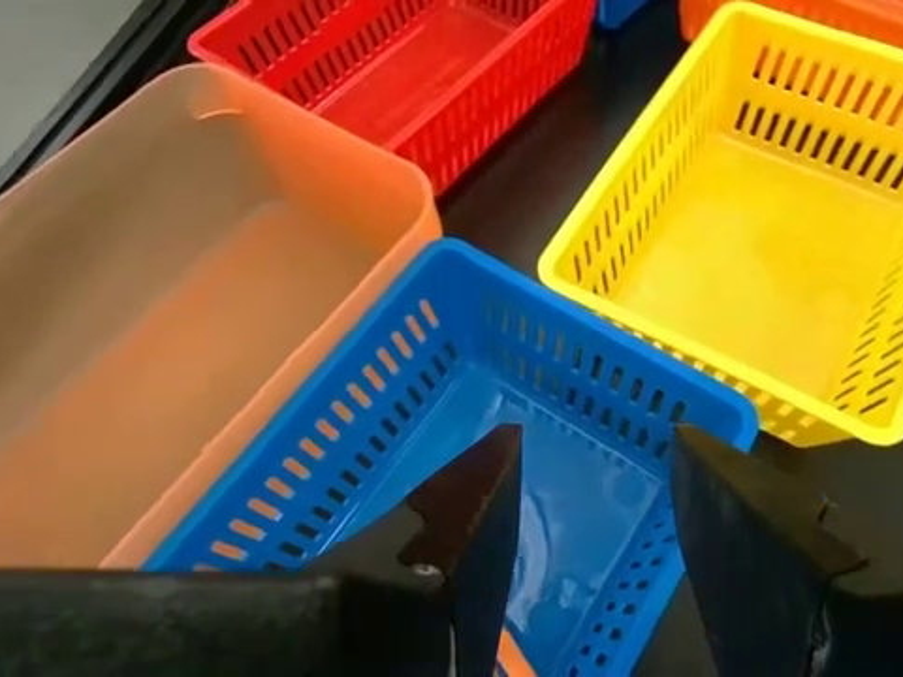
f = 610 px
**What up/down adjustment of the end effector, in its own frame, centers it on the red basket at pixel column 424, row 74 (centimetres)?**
up by 8.0 cm

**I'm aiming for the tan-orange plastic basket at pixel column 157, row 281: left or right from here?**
left

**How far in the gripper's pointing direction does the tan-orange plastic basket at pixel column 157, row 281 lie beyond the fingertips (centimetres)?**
approximately 14.8 cm

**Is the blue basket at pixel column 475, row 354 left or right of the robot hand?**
left

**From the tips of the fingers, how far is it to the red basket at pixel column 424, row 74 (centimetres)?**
approximately 26.2 cm

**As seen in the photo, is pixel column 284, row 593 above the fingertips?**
no

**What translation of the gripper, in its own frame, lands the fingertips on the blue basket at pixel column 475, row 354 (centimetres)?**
left by 3.7 cm; down by 2.6 cm; forward by 11.7 cm

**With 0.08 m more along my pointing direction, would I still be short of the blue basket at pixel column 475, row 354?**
yes

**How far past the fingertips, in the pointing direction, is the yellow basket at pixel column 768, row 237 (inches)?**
approximately 6.2 in

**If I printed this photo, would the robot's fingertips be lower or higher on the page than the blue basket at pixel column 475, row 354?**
lower

